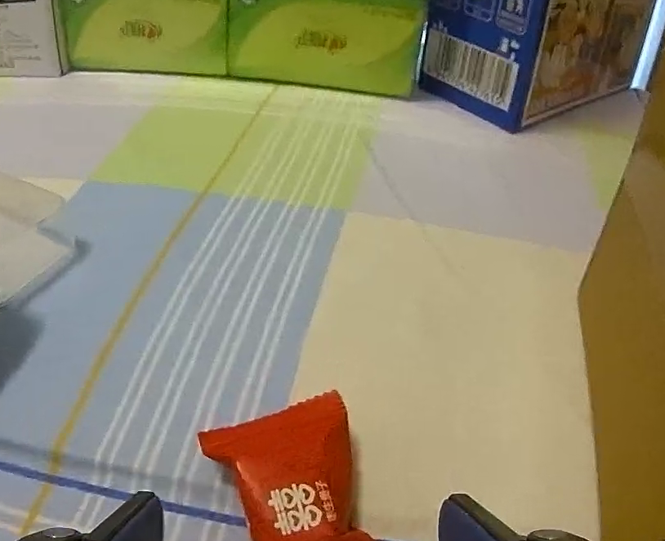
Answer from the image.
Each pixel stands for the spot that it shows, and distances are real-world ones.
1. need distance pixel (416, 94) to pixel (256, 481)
Approx. 0.335 meters
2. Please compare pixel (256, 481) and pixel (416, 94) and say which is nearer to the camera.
Pixel (256, 481)
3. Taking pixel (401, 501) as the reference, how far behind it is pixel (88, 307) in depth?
Approx. 0.055 meters
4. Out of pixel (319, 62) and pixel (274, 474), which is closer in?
Pixel (274, 474)
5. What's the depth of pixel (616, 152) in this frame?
Approx. 0.404 meters
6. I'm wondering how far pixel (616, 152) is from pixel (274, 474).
Approx. 0.353 meters
